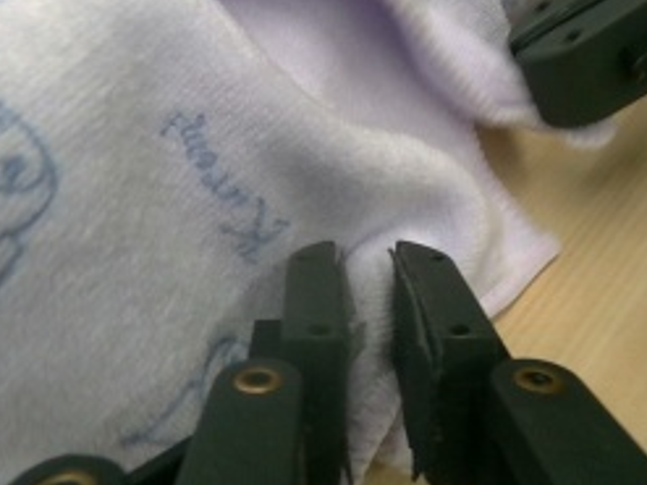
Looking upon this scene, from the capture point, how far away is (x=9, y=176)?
0.08 meters

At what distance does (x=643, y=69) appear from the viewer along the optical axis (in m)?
0.13

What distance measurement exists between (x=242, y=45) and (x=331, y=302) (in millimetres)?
48

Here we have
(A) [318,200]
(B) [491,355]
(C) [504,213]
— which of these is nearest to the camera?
(B) [491,355]

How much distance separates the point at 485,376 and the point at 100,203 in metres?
0.06

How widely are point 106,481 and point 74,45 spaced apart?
0.203ft

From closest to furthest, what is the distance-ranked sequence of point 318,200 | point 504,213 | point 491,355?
point 491,355, point 318,200, point 504,213

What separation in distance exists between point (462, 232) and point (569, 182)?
0.07 metres

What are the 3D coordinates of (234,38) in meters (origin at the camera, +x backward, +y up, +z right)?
(-0.098, 0.035, -0.015)

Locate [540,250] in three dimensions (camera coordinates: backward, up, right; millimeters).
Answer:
(-159, -2, 60)

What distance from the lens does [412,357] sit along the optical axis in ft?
0.28

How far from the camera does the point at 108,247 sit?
0.289 ft

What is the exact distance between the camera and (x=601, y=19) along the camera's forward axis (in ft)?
0.43

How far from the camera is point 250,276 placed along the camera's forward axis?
10.4cm

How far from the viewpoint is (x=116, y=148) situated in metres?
0.09

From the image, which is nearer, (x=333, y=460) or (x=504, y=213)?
(x=333, y=460)

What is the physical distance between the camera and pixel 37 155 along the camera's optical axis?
0.08 m

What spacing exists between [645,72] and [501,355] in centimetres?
9.4

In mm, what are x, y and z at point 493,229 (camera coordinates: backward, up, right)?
(-142, 3, 42)

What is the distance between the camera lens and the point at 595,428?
0.06 metres

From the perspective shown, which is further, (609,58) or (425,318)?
(609,58)

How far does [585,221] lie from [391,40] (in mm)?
77
